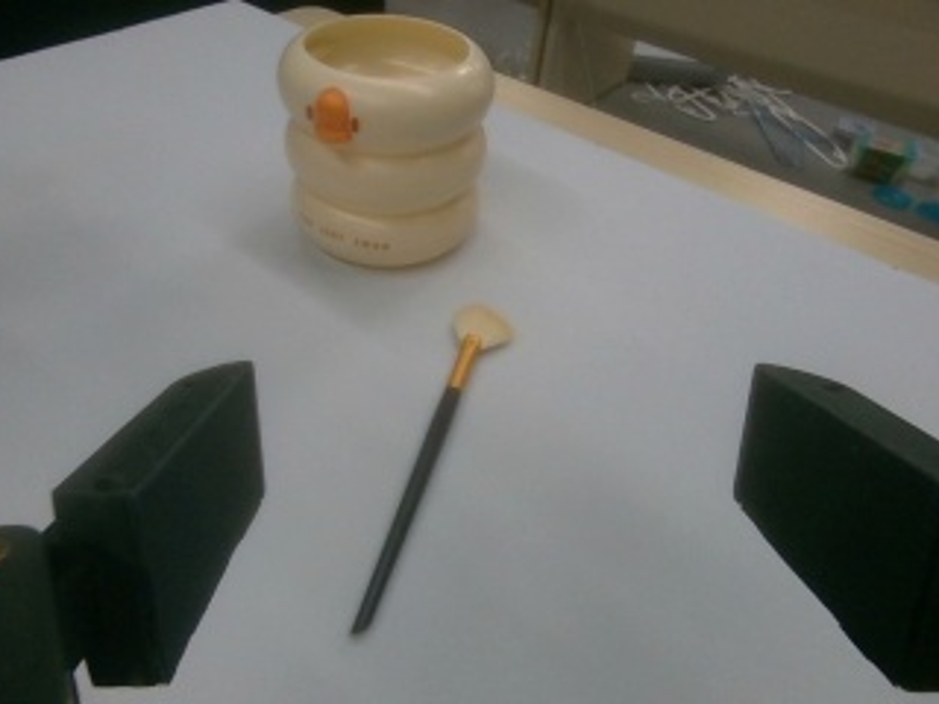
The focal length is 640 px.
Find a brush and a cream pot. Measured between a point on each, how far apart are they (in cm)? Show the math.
Brush: pixel (429, 467), depth ≈ 25.1 cm
Cream pot: pixel (388, 136), depth ≈ 28.2 cm
Gap across the image ≈ 14.2 cm
Depth gap = 28.2 − 25.1 = 3.1 cm
Distance = √(gap across the image² + depth gap²) = √(14.2² + 3.1²) = 14.5 cm
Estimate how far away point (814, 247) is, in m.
0.38
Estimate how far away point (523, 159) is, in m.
0.43
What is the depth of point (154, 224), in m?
0.36
